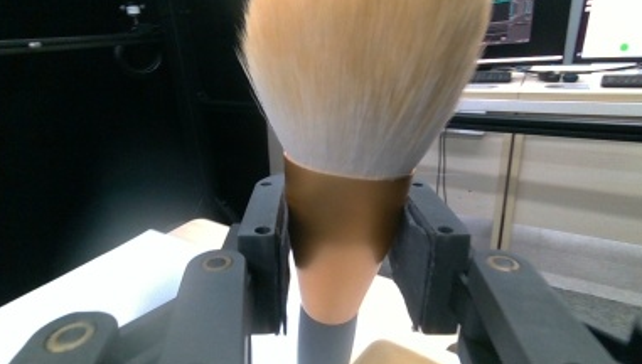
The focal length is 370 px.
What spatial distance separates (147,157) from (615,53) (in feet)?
5.959

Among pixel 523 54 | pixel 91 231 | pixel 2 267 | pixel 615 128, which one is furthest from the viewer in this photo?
pixel 523 54

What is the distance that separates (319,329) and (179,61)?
1.532m

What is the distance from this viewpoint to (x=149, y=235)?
0.637 metres

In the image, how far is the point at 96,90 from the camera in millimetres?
1305

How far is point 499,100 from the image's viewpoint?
3.980 ft

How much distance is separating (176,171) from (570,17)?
1673mm

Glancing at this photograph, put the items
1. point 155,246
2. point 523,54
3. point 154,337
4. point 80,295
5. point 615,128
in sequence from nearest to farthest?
point 154,337 < point 80,295 < point 155,246 < point 615,128 < point 523,54

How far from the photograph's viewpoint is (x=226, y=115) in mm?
1445

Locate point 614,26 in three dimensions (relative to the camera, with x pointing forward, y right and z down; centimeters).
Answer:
(130.4, 101.9, -54.3)

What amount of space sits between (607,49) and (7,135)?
2.039 meters

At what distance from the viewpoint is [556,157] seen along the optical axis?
4.048ft

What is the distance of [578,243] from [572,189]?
22.9 centimetres

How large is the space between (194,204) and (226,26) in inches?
32.76

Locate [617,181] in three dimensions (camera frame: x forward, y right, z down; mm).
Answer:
(1179, 932, -3)

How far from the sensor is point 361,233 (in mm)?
86

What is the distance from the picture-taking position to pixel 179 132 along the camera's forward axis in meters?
1.612

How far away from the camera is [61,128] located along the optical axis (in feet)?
4.003

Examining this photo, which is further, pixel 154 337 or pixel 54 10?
pixel 54 10

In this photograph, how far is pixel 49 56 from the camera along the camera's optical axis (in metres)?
1.163

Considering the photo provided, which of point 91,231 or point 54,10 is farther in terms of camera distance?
point 91,231

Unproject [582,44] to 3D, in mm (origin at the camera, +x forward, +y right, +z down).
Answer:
(1367, 956, -504)

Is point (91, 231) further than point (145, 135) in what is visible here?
No
